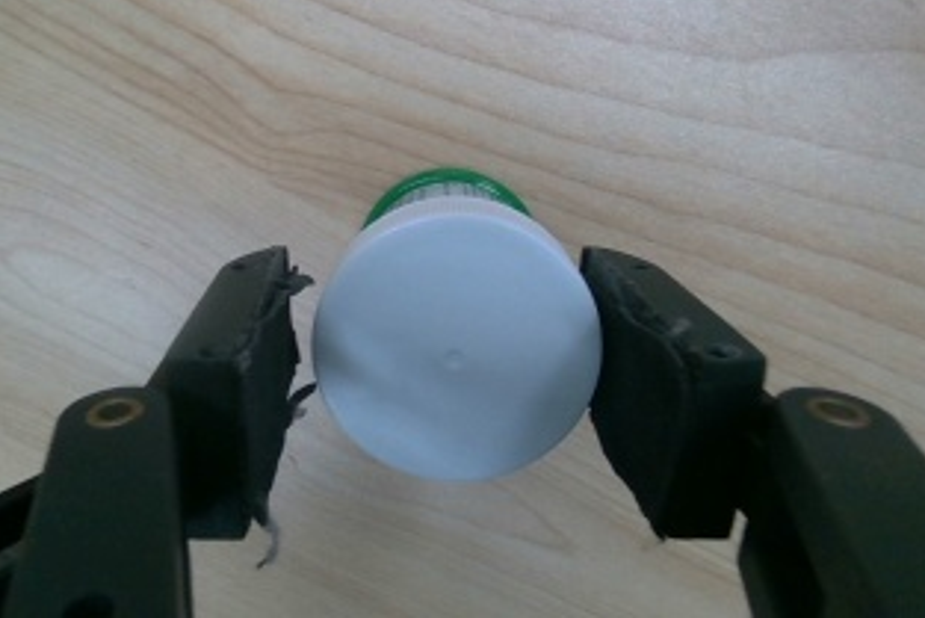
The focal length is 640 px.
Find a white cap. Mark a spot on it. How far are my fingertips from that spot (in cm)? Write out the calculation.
Where the fingertips would meet: at (433, 300), depth ≈ 11.2 cm
White cap: at (456, 320), depth ≈ 8.4 cm
Forward = object depth - fingertip depth = 8.4 - 11.2 = -2.8 cm
Right of the fingertips ≈ 0.1 cm
Down from the fingertips ≈ 0.1 cm
Total distance = sqrt(forward^2 + right^2 + down^2) = sqrt((-2.8)^2 + 0.1^2 + 0.1^2) = 2.8 cm
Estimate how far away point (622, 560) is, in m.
0.16
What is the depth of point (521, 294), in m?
0.08
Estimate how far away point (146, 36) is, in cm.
13.3
